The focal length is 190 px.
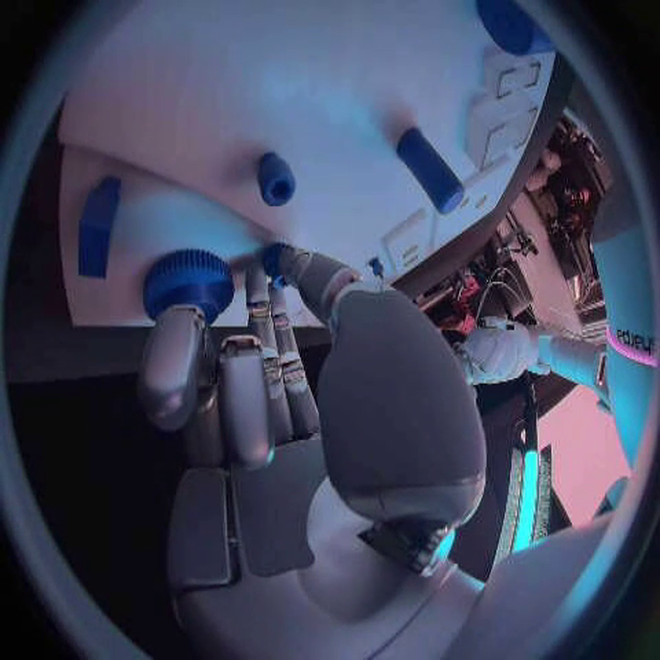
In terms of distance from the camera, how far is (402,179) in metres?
0.104

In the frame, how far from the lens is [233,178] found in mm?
63

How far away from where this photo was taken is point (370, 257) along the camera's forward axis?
0.204 meters

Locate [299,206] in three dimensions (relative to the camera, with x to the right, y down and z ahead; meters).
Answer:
(-0.014, -0.054, 0.095)

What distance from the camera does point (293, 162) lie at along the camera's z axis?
0.228ft

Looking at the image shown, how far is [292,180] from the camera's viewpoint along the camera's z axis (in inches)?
2.30

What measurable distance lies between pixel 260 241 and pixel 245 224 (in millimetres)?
17

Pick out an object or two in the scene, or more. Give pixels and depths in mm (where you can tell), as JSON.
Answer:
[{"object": "flat blue block", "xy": [98, 227]}, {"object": "small blue cap", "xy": [275, 180], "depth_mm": 55}]

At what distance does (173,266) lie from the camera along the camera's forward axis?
0.261 feet

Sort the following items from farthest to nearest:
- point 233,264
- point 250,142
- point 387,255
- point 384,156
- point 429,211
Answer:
point 387,255 → point 429,211 → point 233,264 → point 384,156 → point 250,142

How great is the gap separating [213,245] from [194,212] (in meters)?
0.024

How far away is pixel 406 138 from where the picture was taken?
6.9 centimetres

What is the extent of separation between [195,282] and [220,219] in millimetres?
34

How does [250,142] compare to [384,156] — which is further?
[384,156]

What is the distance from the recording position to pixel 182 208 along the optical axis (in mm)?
64

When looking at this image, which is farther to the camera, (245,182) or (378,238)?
(378,238)

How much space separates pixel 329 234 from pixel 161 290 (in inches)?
4.57

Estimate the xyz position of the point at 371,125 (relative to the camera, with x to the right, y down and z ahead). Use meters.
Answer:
(0.022, -0.074, 0.064)
